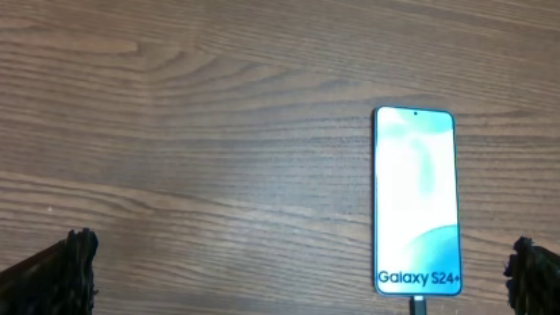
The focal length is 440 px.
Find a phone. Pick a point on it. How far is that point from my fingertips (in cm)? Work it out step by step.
Where the fingertips would meet: pixel (302, 264), depth ≈ 9.5 cm
Phone: pixel (418, 235), depth ≈ 36.5 cm
Ahead = object depth - fingertip depth = 36.5 - 9.5 = 27.0 cm
Right of the fingertips ≈ 9.4 cm
Down from the fingertips ≈ 7.2 cm
Straight-line distance = sqrt(ahead^2 + right^2 + down^2) = sqrt(27.0^2 + 9.4^2 + 7.2^2) = 29.5 cm
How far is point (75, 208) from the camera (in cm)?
33.2
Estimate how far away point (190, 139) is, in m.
0.361
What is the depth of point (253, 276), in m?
0.341
